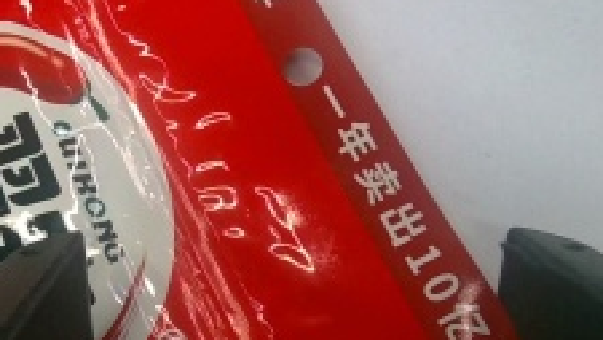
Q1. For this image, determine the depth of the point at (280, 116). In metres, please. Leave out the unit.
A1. 0.124

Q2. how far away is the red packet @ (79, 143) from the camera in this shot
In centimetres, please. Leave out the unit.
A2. 11.8

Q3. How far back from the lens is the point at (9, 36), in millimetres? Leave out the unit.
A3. 126

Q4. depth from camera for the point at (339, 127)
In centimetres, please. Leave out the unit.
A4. 12.4

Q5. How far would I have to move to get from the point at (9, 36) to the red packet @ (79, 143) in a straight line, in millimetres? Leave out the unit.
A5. 32

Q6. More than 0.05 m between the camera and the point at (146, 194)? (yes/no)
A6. Yes.

